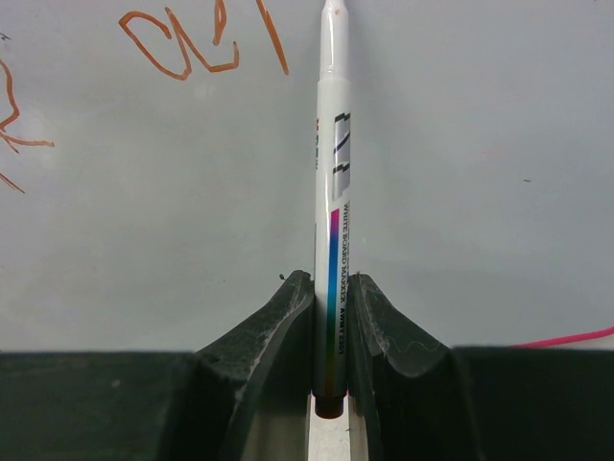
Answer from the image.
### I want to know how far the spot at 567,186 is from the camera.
168 mm

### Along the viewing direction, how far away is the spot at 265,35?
137 mm

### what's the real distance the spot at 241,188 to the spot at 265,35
62 mm

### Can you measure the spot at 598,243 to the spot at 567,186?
42 mm

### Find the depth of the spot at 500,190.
171 mm

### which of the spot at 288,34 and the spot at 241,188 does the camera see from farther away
the spot at 241,188

